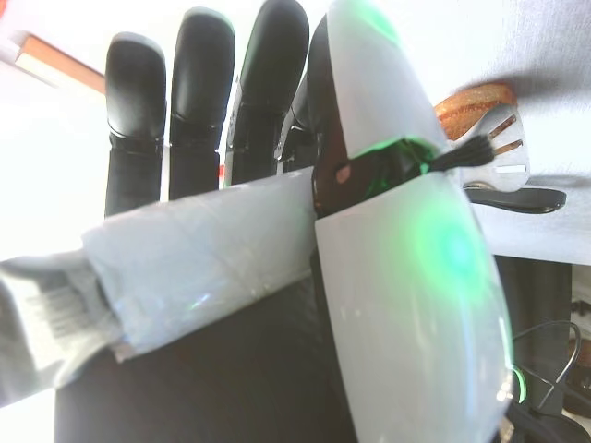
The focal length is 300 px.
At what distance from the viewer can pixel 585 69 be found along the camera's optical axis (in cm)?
12.1

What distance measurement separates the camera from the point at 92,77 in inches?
7.89

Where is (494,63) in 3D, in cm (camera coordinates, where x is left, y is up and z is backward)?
(-9.3, 8.3, -13.3)

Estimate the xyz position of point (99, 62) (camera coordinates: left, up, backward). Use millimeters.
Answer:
(134, 119, -190)

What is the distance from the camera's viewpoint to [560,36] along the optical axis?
11.0 cm

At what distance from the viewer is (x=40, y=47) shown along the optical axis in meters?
0.18

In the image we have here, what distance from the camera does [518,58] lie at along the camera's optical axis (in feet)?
0.41

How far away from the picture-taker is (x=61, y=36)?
17.0cm

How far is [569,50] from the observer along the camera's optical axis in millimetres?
114

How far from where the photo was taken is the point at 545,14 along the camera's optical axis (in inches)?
4.05

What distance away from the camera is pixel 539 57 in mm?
123
